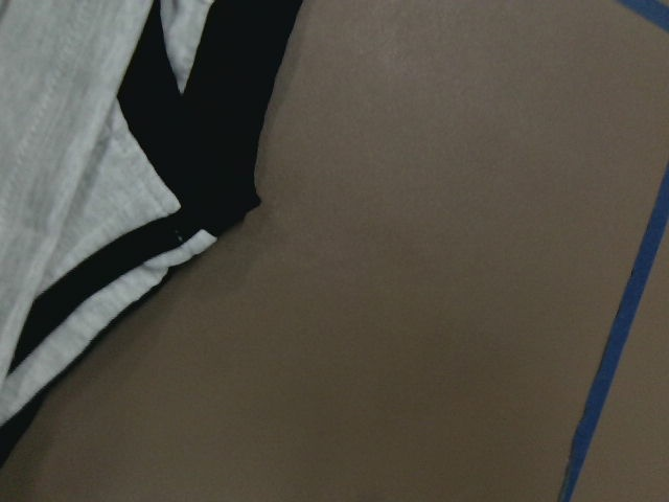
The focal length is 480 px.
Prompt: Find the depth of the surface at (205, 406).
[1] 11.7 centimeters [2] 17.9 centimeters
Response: [2] 17.9 centimeters

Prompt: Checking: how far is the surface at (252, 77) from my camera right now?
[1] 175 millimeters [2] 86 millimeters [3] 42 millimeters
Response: [1] 175 millimeters

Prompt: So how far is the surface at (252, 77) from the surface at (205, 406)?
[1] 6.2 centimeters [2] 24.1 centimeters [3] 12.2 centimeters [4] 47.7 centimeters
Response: [3] 12.2 centimeters

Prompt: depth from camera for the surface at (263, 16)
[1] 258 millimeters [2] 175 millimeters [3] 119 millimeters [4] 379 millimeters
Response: [2] 175 millimeters

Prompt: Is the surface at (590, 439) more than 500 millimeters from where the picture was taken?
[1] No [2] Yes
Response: [1] No

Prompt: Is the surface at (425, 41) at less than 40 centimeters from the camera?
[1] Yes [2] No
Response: [1] Yes

